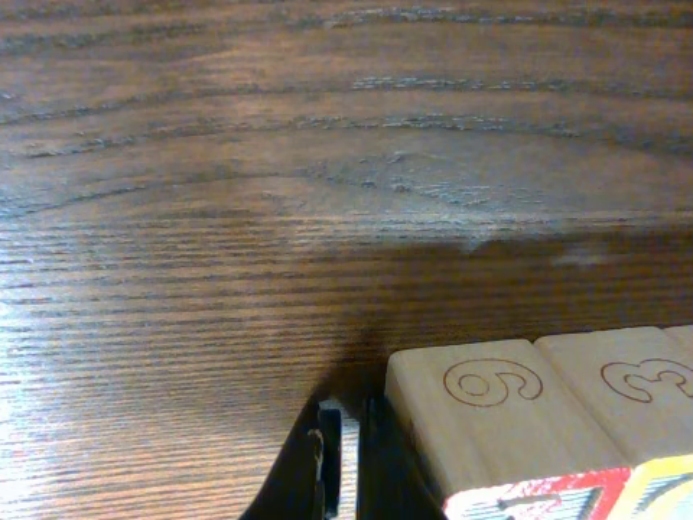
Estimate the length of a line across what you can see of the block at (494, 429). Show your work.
Actual span ≈ 3.2 cm
Edges: (406, 429), (601, 429)
Span in the image = 601 - 406 = 195 px
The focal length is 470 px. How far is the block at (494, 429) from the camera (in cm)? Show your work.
Depth = focal length × actual span / span in the image = 470 × 3.2 / 195 = 7.7 cm
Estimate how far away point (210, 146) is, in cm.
6.6
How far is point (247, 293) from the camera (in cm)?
7.9
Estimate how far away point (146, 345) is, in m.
0.081
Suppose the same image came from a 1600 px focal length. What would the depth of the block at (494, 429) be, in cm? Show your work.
Depth = focal length × actual span / span in the image = 1600 × 3.2 / 195 = 26.3 cm
